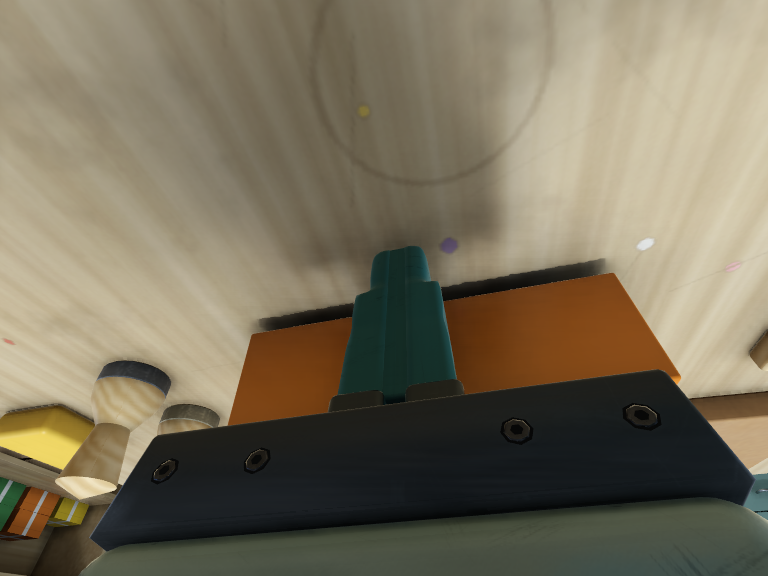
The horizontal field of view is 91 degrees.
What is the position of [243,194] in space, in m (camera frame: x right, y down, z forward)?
(-0.056, -0.037, 0.148)

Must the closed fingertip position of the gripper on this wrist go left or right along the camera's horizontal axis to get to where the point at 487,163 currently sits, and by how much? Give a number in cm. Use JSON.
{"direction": "right", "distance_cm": 3.1}

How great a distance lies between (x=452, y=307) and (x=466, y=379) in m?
0.04

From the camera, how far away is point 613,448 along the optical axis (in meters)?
0.05

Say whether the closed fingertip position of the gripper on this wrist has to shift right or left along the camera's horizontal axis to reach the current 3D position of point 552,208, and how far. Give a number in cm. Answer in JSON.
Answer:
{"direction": "right", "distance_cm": 6.2}

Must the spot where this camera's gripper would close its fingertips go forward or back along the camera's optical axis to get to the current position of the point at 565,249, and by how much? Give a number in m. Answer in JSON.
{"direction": "forward", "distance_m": 0.021}

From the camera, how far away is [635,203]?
15.6cm

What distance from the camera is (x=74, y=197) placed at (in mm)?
147

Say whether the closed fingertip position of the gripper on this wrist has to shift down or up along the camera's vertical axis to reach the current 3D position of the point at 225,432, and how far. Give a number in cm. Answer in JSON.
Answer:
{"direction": "down", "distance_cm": 3.1}

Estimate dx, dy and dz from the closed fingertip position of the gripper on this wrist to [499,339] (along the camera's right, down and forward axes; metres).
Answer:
(0.041, 0.026, 0.007)

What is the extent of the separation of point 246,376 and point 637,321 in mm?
172

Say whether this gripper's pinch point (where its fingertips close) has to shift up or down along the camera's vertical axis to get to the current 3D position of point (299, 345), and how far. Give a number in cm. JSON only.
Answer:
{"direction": "down", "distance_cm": 3.2}

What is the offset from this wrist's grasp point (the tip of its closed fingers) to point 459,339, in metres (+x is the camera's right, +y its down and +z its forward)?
(0.025, 0.027, 0.012)

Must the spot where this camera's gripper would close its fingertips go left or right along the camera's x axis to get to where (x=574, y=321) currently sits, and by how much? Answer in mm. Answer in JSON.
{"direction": "right", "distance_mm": 72}

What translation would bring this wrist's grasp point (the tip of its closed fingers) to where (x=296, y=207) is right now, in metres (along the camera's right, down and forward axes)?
(-0.044, -0.029, 0.000)

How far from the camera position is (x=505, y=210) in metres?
0.16

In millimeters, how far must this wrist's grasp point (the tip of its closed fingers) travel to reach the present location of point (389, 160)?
46

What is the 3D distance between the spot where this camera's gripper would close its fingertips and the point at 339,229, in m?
0.04

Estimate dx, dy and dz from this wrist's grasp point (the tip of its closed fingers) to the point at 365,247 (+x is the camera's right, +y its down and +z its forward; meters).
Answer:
(-0.017, -0.014, 0.016)

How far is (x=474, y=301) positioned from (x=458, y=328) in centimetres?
1.7
